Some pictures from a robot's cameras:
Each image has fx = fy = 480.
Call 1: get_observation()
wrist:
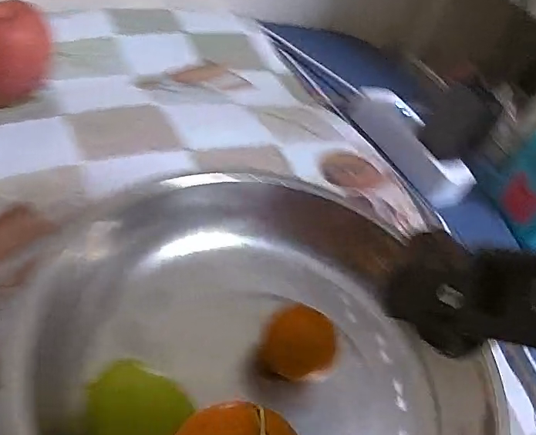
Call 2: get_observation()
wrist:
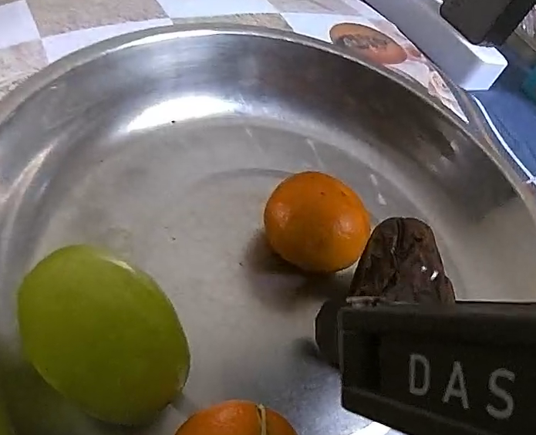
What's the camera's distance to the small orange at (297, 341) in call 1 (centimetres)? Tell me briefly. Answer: 20.0 cm, roughly.
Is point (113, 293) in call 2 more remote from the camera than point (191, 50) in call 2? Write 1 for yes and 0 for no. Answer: 0
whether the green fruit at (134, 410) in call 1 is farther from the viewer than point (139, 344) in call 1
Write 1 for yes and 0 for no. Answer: 0
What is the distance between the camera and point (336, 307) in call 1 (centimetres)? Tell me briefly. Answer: Roughly 25.7 cm from the viewpoint.
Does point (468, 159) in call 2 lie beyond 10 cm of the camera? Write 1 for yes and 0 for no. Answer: 1
